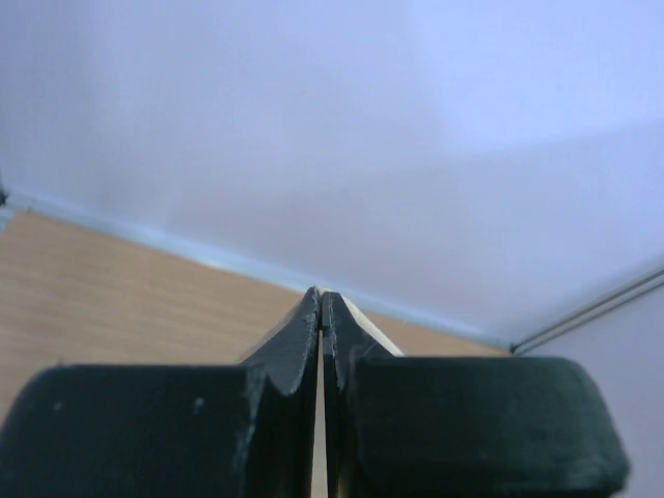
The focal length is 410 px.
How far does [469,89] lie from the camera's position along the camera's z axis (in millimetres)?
536

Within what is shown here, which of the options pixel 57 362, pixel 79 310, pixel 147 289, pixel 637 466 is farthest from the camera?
pixel 637 466

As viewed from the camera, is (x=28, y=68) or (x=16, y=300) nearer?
(x=28, y=68)

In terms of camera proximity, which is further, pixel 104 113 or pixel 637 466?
pixel 637 466

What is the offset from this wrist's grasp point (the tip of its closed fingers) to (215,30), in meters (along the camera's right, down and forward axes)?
(-0.137, -0.282, 0.333)

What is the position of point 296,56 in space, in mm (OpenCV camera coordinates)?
(-46, -243, 506)

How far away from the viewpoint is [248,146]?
605 millimetres

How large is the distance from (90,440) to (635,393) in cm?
104.4

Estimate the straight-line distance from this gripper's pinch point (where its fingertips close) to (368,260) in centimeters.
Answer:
65.6

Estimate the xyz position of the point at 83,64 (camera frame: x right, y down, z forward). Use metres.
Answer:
(-0.318, -0.238, 0.513)

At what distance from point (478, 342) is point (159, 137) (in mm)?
867

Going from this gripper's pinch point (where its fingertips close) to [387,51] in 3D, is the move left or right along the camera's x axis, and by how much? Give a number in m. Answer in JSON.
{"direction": "right", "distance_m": 0.071}

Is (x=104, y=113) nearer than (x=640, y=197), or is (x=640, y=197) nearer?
(x=104, y=113)

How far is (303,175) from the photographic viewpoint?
0.65 metres

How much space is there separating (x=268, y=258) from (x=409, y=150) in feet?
1.14

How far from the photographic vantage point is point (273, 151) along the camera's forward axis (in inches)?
24.12

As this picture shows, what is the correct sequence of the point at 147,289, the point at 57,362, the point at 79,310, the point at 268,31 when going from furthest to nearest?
the point at 147,289 → the point at 79,310 → the point at 57,362 → the point at 268,31

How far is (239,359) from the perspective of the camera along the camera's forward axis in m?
0.71

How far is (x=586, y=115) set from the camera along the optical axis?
0.56m

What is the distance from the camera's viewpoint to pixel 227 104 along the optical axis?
1.820 feet

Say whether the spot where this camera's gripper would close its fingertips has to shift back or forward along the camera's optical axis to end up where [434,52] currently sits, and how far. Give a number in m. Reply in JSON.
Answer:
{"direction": "forward", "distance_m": 0.351}

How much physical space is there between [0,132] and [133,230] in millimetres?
236

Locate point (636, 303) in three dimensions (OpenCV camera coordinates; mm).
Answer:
(653, 112, 867)

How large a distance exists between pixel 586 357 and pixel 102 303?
3.307ft

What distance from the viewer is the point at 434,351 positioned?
95.0 cm

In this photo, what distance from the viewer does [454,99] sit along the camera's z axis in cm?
54.7

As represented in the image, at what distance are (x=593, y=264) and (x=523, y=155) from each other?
0.35 metres
